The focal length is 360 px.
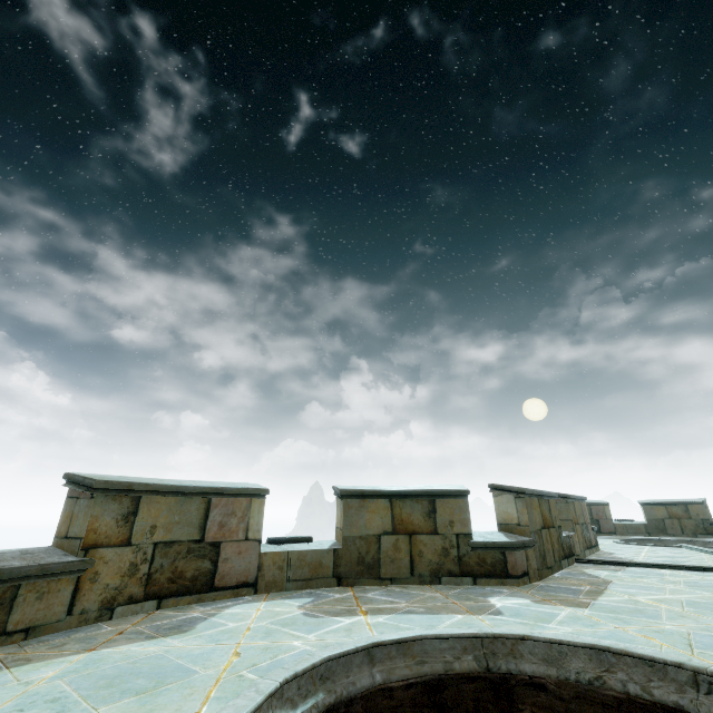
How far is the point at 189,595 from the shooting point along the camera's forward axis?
4.61m

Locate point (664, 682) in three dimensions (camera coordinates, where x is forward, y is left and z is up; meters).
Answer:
(2.62, -2.27, -2.40)

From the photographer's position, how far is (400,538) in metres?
5.99

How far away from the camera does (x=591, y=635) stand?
3355 mm

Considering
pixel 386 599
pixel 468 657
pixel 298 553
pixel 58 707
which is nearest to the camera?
pixel 58 707

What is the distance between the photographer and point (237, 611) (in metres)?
4.27

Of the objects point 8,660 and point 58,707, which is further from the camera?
point 8,660

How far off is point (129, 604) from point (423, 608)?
3.44m

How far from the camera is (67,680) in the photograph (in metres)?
2.52

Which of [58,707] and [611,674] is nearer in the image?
[58,707]

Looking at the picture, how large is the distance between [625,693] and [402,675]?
1.67m

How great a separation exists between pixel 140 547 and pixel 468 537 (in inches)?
189

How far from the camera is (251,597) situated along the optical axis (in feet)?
16.2

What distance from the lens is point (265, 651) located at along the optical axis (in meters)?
3.03

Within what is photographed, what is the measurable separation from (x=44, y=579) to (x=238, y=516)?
7.33 ft

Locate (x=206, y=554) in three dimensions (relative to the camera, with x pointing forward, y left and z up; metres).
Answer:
(4.87, 2.05, -2.70)

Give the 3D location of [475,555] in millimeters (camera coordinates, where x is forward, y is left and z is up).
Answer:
(5801, -1931, -3236)

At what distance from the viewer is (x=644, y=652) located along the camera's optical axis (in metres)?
2.79

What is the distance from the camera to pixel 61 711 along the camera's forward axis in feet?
6.97

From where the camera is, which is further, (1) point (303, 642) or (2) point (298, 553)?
(2) point (298, 553)

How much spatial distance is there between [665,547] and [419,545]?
1060cm

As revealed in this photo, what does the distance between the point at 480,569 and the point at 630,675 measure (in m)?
3.11

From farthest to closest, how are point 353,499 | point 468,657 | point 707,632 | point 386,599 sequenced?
1. point 353,499
2. point 386,599
3. point 707,632
4. point 468,657
